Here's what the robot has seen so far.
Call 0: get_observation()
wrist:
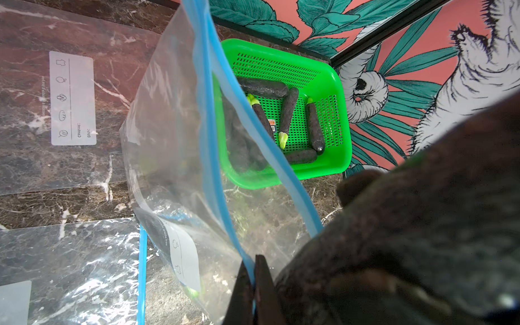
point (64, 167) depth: 278 mm
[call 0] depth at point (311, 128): 550 mm
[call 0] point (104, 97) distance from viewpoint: 313 mm
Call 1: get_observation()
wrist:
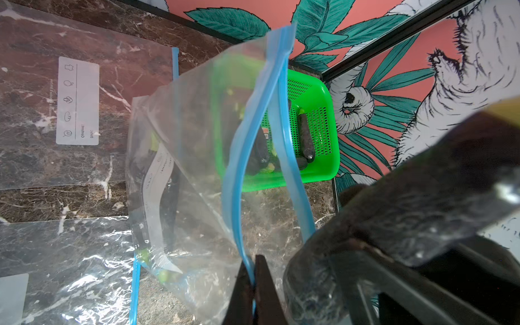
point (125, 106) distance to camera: 348 mm
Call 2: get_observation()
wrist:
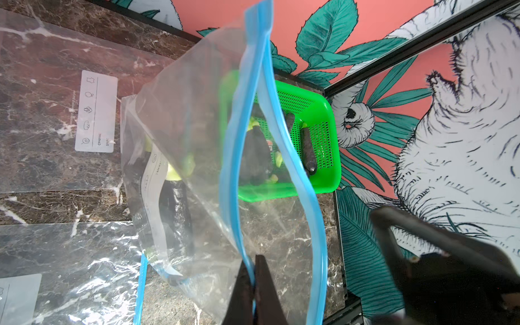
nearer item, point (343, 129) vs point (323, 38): Point (323, 38)
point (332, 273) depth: 626 mm
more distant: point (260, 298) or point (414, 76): Point (414, 76)
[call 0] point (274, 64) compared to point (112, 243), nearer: Point (112, 243)
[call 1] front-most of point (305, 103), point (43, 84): Point (43, 84)
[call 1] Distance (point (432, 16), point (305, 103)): 388 mm
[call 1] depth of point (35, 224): 267 mm
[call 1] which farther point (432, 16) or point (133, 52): Point (432, 16)
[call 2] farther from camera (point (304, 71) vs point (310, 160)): Point (304, 71)
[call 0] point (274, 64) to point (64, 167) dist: 426 mm
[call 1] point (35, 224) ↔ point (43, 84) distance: 205 mm
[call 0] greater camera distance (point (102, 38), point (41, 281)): Point (102, 38)
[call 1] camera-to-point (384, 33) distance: 601 mm
